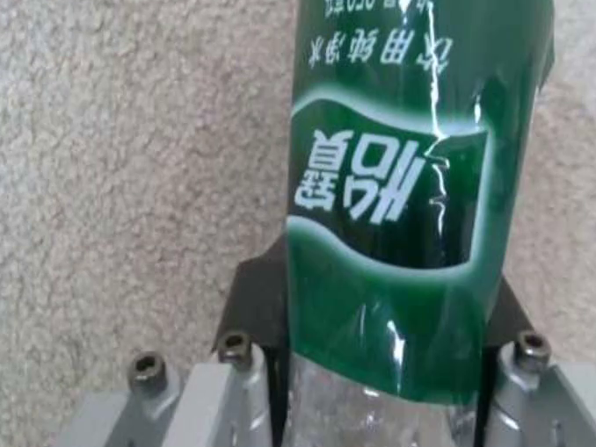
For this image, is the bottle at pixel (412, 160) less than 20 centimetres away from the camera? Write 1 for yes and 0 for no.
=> 1
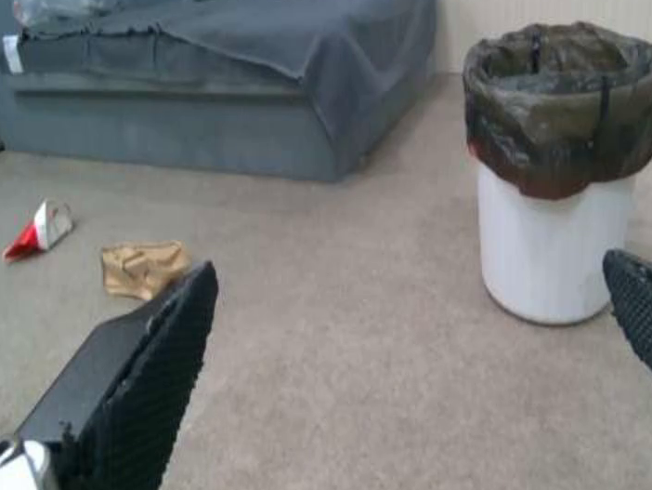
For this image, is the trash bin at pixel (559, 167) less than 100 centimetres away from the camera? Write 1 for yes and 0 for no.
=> 1
